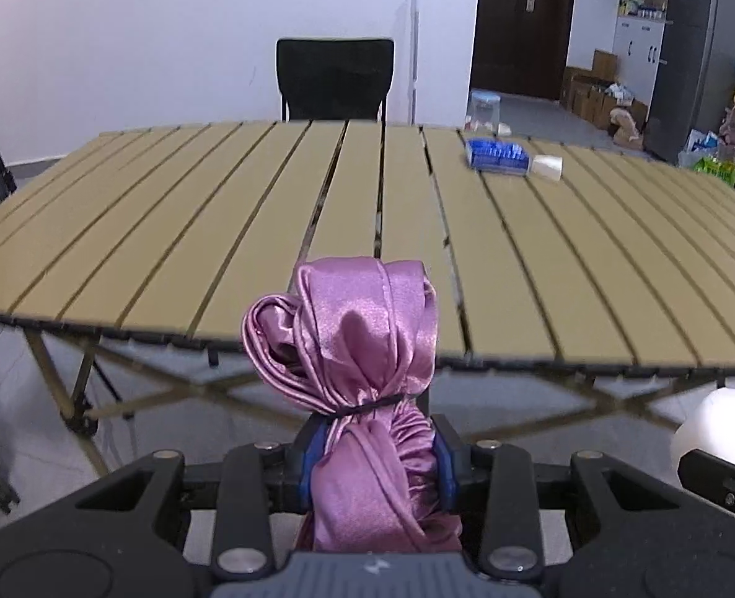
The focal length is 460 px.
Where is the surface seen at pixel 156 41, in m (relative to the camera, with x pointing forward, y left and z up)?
(1.649, 0.928, 1.131)

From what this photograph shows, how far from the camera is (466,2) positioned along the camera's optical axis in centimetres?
152.8

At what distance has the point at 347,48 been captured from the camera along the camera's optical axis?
1.268 meters

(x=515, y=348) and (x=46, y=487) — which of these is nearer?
(x=515, y=348)

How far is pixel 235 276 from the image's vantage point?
0.342 metres

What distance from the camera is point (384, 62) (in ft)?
4.225

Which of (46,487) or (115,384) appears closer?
(46,487)

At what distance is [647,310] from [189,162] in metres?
0.553

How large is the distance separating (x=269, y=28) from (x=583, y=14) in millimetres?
3194

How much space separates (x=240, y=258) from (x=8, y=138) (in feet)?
8.463

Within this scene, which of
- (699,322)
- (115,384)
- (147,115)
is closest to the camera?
(699,322)

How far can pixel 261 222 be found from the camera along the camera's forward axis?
41.6 cm

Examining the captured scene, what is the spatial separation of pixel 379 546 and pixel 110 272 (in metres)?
0.335

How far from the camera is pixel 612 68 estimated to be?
3402 millimetres

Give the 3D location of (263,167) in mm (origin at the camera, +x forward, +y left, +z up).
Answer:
(542, 128, 162)

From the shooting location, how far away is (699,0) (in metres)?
1.768

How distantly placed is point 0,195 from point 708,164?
2836mm

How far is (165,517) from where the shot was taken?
0.072 m

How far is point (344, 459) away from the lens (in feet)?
0.388

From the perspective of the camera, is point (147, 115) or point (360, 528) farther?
point (147, 115)

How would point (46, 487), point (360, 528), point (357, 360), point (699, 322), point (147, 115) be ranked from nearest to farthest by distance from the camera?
point (360, 528) < point (357, 360) < point (699, 322) < point (46, 487) < point (147, 115)

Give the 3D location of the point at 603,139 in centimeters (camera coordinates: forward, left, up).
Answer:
(285.4, -167.2, 114.7)

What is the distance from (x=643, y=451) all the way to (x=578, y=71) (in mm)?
3895
